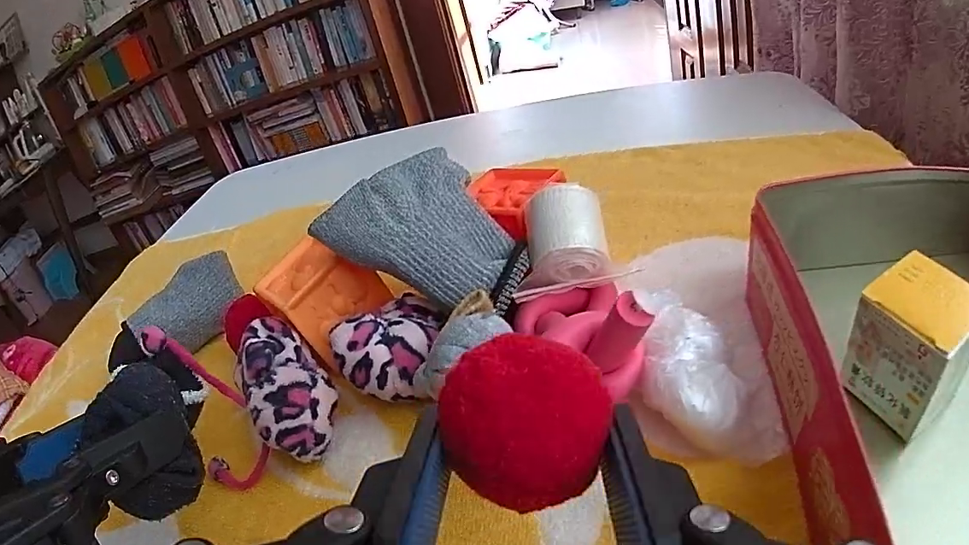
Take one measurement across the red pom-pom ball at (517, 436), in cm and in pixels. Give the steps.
Real size ~ 3.9 cm
Edge pixels: (495, 504), (549, 340)
Size in the image = sqrt((549 - 495)**2 + (504 - 340)**2) = 173 px
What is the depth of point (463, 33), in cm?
173.6
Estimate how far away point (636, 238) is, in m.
0.323
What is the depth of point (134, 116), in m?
1.605
